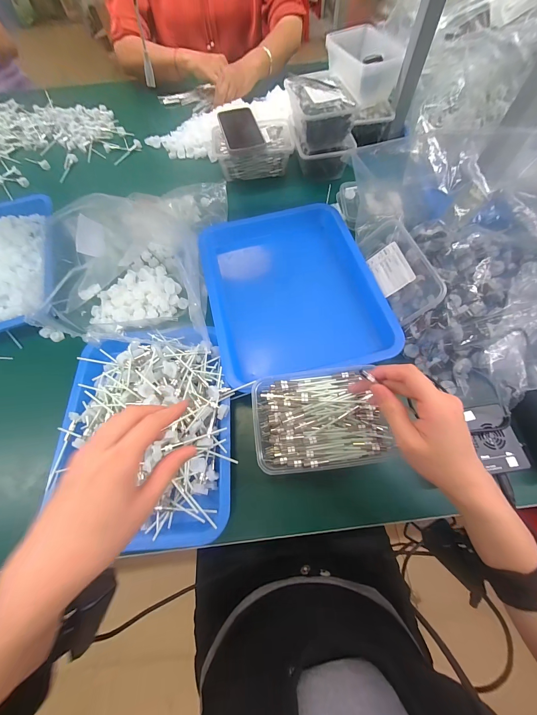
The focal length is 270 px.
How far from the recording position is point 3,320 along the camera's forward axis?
1.412 ft

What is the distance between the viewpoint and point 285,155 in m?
0.59

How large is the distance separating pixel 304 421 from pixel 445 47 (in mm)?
774

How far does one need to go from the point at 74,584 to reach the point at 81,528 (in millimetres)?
31

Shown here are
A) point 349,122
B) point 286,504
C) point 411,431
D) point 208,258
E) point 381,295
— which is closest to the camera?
point 411,431

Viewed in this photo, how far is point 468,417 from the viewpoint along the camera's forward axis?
1.081 feet

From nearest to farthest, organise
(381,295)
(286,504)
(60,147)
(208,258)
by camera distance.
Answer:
(286,504), (381,295), (208,258), (60,147)

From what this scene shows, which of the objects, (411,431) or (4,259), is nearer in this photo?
(411,431)

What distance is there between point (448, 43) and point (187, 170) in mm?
580

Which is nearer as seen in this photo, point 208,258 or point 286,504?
point 286,504

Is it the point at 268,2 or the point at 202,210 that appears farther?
the point at 268,2

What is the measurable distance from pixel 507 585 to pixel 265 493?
251 mm

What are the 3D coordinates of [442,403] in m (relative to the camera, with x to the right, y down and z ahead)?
(0.142, 0.038, 0.221)

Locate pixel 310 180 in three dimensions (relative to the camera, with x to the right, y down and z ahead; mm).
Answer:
(92, -395, 602)

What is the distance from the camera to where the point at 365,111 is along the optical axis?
0.60 m

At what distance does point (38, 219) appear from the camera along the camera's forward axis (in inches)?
21.83

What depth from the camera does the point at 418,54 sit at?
1.689 ft

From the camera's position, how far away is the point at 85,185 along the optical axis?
0.64m

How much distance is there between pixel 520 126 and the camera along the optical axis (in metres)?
0.34

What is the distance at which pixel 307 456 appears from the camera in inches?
12.11

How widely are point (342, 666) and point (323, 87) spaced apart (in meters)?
0.81

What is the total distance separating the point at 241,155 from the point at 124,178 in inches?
12.12

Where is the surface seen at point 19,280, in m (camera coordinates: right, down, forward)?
(-0.444, -0.138, 0.484)
